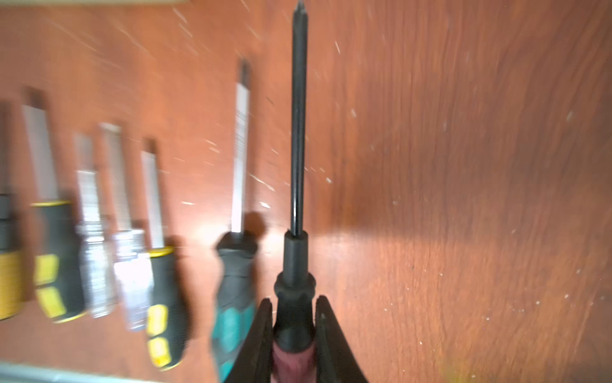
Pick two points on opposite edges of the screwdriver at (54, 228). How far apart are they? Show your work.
Physical size: about 12.8 cm
Opposite edges: (48, 131), (61, 322)
Size in the image = sqrt((61 - 48)^2 + (322 - 131)^2) = 191 px
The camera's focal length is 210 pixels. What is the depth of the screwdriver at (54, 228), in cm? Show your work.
Distance = focal length * physical size / size in the image = 210 * 12.8 / 191 = 14.1 cm
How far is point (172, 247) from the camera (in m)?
0.157
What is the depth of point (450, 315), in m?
0.149
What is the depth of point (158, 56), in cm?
13.1
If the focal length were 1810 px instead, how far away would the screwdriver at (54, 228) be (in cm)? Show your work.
Distance = focal length * physical size / size in the image = 1810 * 12.8 / 191 = 121.3 cm
